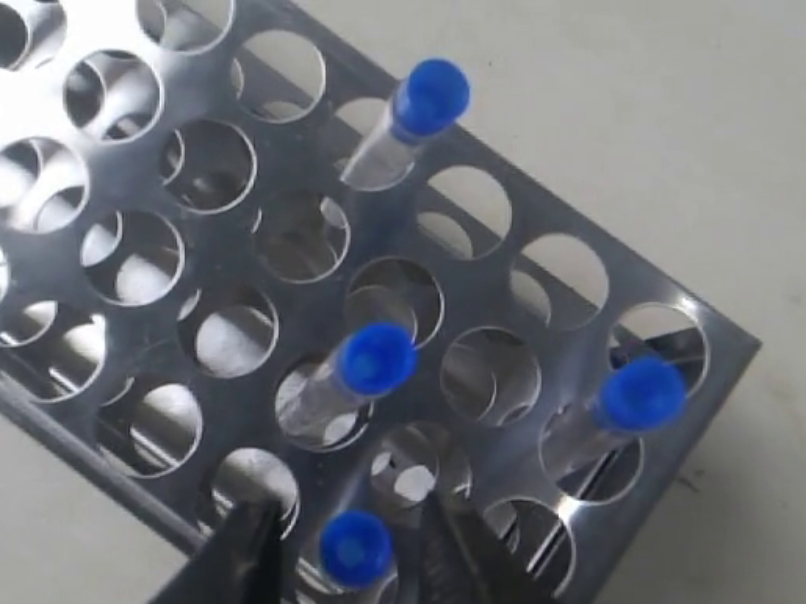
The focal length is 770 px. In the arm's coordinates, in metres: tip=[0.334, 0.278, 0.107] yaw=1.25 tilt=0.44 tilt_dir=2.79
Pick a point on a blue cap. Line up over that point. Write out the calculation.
Blue cap: pixel (354, 543)
Going straight down, the gripper lands at: (349, 517)
Error right in the picture ≈ 0.002 m
Error up in the picture ≈ -0.005 m
Picture right, in the arm's axes = (cos(yaw), sin(yaw)) = (cos(1.25), sin(1.25)) = (0.315, 0.949)
Picture up, in the arm's axes = (-sin(yaw), cos(yaw)) = (-0.949, 0.315)
Move = error right × picture right + error up × picture up = 0.002 × (0.315, 0.949) + (-0.005) × (-0.949, 0.315) = (0.005, 0.000) m
Goal = tip + move = (0.334, 0.278) + (0.005, 0.000) = (0.339, 0.278) m
Length of the move = √(0.005² + 0.000²) = 0.005 m
Lined up to begin with (within 0.02 m)? 0.005 < 0.02, so yes
